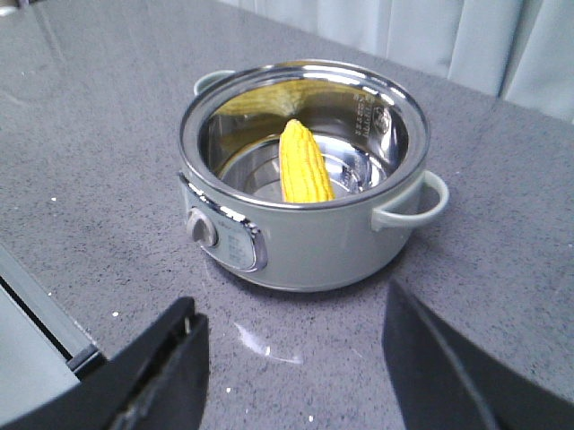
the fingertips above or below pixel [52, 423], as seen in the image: above
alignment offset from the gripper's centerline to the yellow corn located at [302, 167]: 1.3 cm to the right, 4.8 cm down
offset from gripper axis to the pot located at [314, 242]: 2.0 cm to the right, 8.6 cm down
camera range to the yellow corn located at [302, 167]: 43.9 cm
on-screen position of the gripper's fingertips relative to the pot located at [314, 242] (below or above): below
